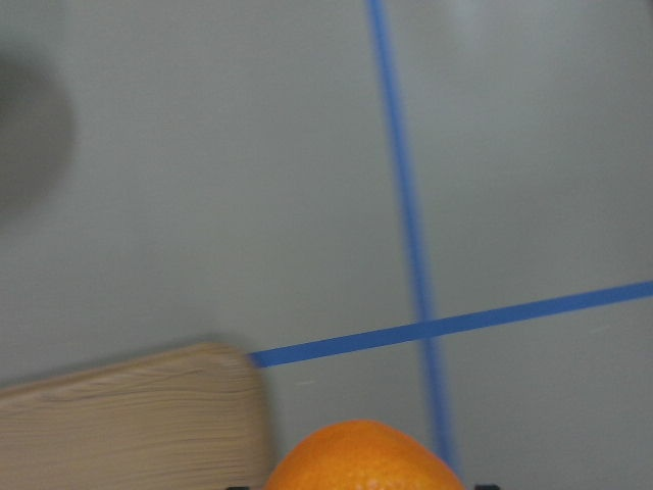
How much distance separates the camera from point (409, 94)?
0.324 m
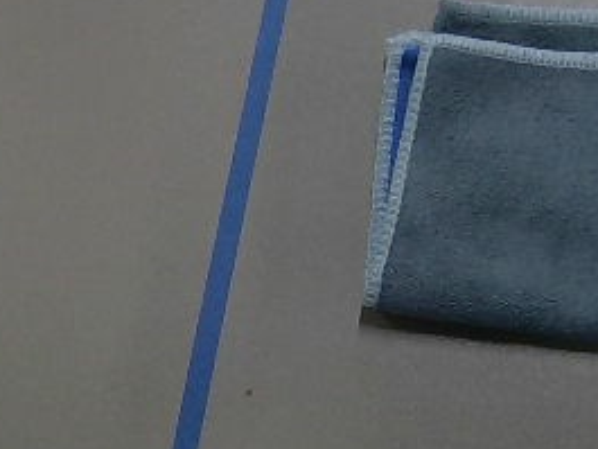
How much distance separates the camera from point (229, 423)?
0.394 m
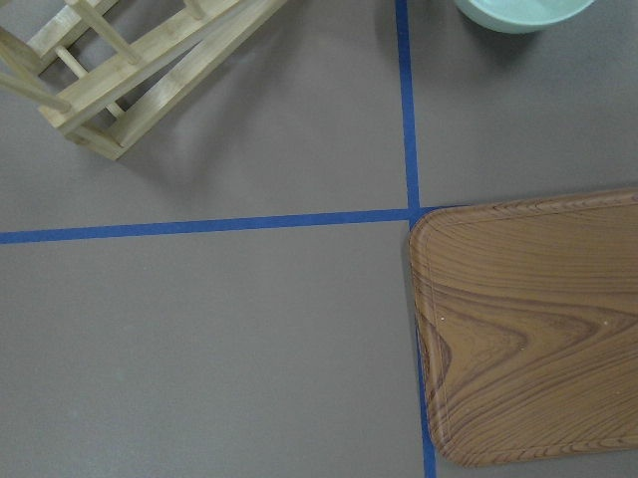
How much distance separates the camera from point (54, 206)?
0.402 m
